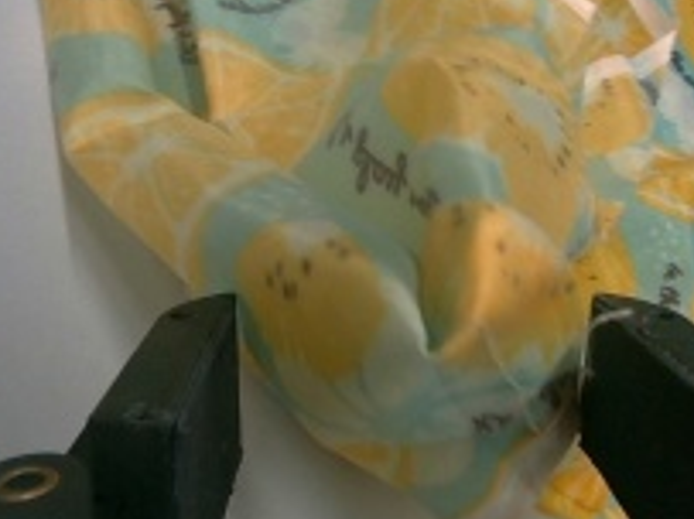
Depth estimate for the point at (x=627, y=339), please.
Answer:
9.0cm.
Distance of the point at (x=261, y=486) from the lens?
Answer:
14.0cm.
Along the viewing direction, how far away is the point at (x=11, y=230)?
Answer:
13.9cm.
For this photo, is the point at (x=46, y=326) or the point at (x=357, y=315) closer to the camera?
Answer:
The point at (x=357, y=315).
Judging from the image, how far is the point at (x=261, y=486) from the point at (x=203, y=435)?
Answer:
6.7cm.
